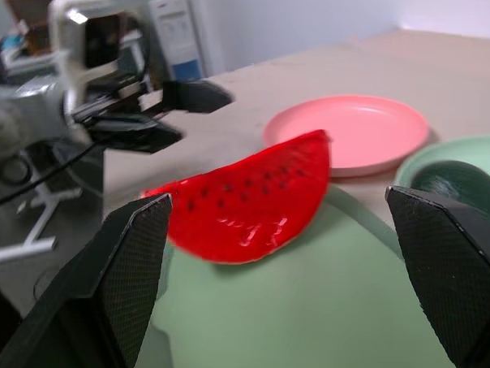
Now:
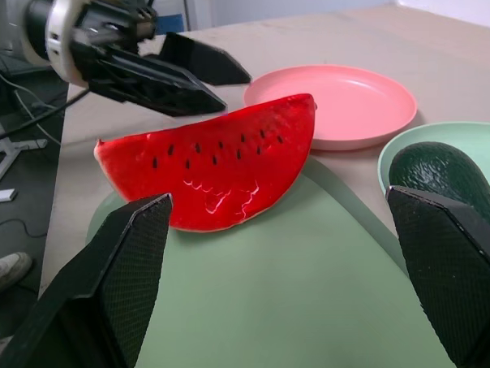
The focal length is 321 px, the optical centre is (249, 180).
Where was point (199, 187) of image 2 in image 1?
[232, 223]
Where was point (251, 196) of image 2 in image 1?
[280, 227]
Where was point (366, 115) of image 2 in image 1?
[380, 140]
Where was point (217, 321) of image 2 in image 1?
[259, 345]
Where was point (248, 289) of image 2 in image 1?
[285, 314]
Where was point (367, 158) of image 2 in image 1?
[385, 181]
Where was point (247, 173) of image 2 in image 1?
[274, 206]
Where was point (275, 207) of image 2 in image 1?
[302, 235]
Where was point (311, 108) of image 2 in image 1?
[326, 142]
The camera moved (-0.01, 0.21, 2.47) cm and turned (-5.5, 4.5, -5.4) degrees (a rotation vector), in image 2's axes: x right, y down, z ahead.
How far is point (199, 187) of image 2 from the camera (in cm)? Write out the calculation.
In image 1: (232, 223)
Lens distortion: small
Corrected for the turn = (232, 223) rotated by (5.5, -4.5, 5.4) degrees = (204, 189)
Parallax in x = 204 - 199 = 5 px, too small to triangulate
Depth ≈ 21.7 cm
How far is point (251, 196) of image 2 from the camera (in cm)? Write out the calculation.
In image 1: (280, 227)
Lens distortion: small
Corrected for the turn = (280, 227) rotated by (5.5, -4.5, 5.4) degrees = (251, 197)
Parallax in y = 197 - 196 = 1 px, too small to triangulate
Depth ≈ 23.2 cm
